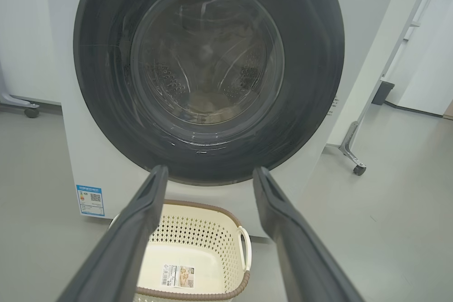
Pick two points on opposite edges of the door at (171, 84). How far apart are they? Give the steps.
Physical size: about 47.5 cm
Edges: (79, 84), (338, 84)
Size in pixels = 338 - 79 = 259 px
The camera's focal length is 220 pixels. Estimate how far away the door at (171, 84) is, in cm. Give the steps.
Distance = focal length * physical size / size in pixels = 220 * 47.5 / 259 = 40.3 cm
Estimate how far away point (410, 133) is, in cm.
198.6
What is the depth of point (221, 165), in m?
0.498
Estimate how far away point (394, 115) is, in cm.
253.0
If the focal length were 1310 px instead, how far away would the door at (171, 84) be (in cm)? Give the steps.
Distance = focal length * physical size / size in pixels = 1310 * 47.5 / 259 = 240.3 cm
